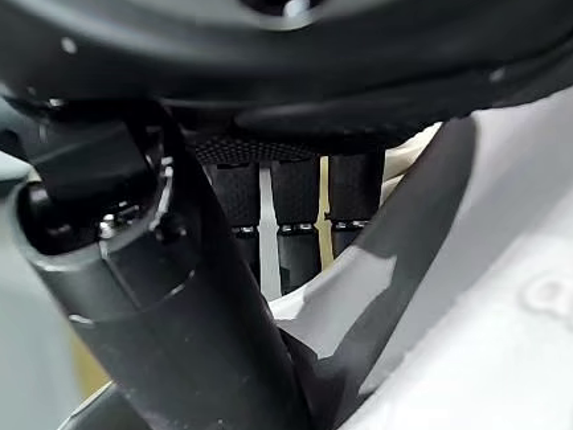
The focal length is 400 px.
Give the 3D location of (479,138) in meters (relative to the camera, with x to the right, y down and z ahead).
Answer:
(0.037, -0.014, 0.085)

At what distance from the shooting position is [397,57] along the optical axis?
5.2 cm

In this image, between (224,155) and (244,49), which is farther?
(224,155)

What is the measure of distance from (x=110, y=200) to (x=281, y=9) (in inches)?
1.38

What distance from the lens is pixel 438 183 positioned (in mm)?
90

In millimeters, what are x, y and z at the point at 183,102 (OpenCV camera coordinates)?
(-15, -16, 57)

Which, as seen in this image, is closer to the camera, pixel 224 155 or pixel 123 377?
pixel 123 377

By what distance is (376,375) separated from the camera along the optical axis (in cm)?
7.8

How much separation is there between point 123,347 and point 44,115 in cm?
3.6

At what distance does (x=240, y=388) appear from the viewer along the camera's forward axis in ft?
0.225

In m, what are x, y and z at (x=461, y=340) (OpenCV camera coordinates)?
(0.024, 0.017, 0.057)

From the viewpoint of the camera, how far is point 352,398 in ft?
0.263

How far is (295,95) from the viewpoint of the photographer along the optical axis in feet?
0.183

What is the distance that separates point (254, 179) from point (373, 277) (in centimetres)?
5.8

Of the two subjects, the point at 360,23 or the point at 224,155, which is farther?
the point at 224,155

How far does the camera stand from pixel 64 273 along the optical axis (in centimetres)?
5.1

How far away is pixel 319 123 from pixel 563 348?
0.144 feet

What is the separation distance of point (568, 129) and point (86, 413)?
10.9 centimetres

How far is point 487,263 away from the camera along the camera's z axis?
0.066m

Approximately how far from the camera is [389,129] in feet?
0.227
